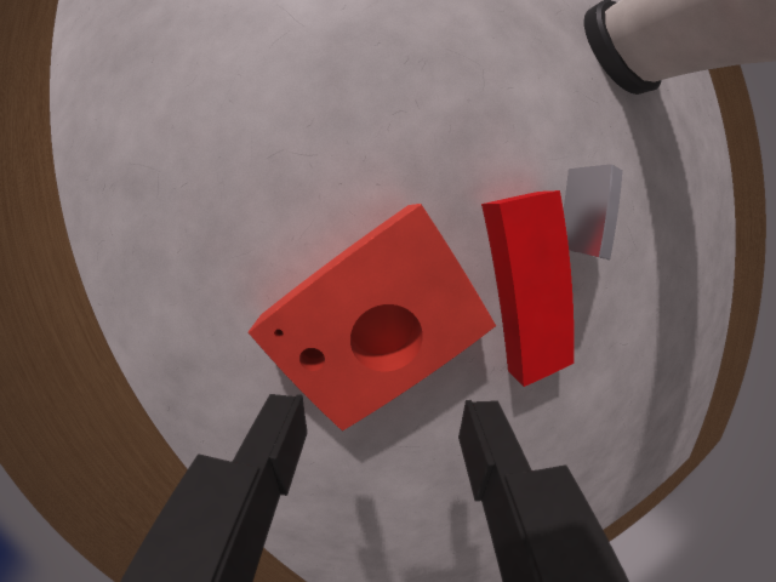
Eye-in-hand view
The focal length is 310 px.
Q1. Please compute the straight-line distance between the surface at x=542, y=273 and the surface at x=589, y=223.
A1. Approx. 2 inches.

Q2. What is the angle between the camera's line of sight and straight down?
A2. Approx. 16°.

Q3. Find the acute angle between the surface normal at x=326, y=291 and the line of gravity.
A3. Approx. 0°.

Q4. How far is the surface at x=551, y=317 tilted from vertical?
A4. Approx. 90°.

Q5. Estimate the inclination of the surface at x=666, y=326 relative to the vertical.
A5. Approx. 90°.

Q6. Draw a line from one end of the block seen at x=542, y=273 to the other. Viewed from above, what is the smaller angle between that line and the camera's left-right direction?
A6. Approx. 75°.

